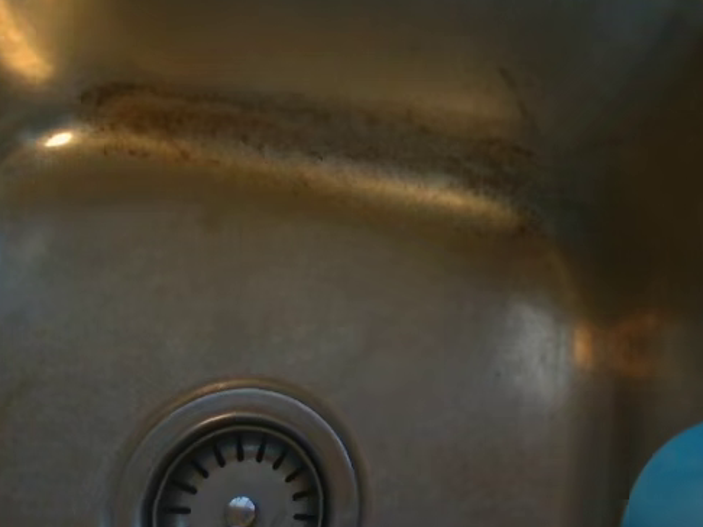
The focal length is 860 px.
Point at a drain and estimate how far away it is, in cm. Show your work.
Pixel: (243, 487)
Edge pixels: (159, 485), (321, 485)
Apparent span = 321 - 159 = 162 px
Real span ≈ 7.4 cm
Depth = focal length · real span / apparent span = 860 · 7.4 / 162 = 39.3 cm
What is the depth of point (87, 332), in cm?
42.1
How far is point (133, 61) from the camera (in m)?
0.410
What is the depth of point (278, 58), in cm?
39.8
